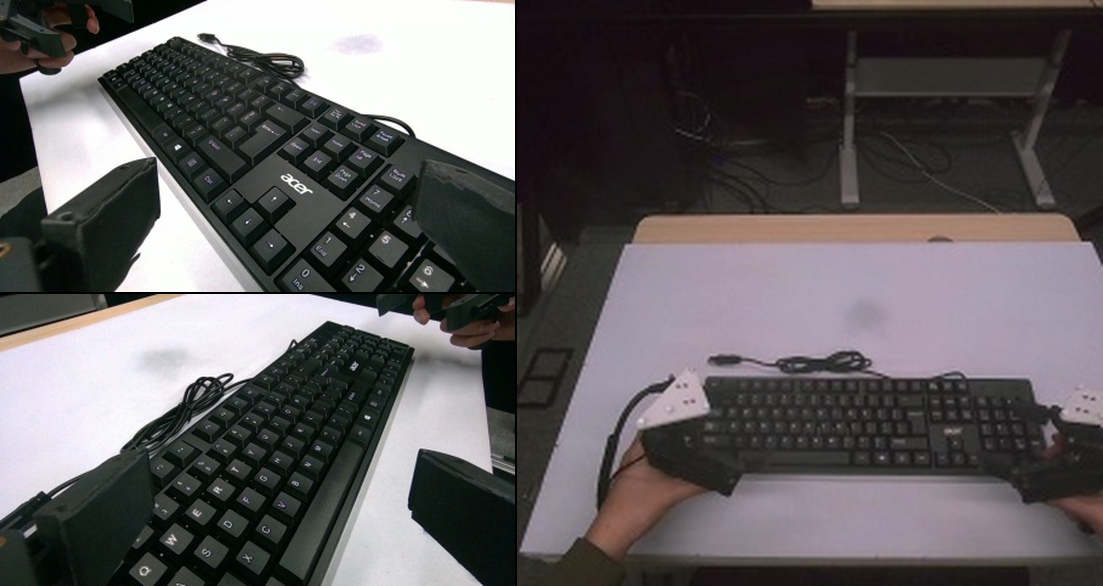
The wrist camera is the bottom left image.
how far is it the keyboard at pixel (267,470) to the surface at (164,323)
Reply in plain English.
Answer:
The distance from the keyboard at pixel (267,470) to the surface at (164,323) is 32.1cm.
distance the surface at (272,317) and the surface at (225,317)
Reply in plain English.
Answer:
The surface at (225,317) lies at a distance from the surface at (272,317) of about 7.6cm.
How far is the keyboard at pixel (267,470) from where the picture was taken? Reply in plain English.
Answer:
The scene depth at the keyboard at pixel (267,470) is 17.5cm.
More than 17cm between the camera and the surface at (451,392)? Reply YES or NO.
Answer:
YES
The surface at (451,529) — depth? Reply in plain English.
Answer:
The surface at (451,529) lies at roughly 6.8cm from the camera.
Give the depth of the surface at (225,317) relative to the camera. Reply in plain English.
Answer:
The photo places the surface at (225,317) at a depth of 41.7cm.
Along the viewing direction, how far away is the surface at (164,323)? Reply in plain English.
Answer:
The surface at (164,323) has a depth from the camera of 38.8cm.
Check if the surface at (375,509) is closer to camera than the surface at (272,317). Reply YES or NO.
Answer:
YES
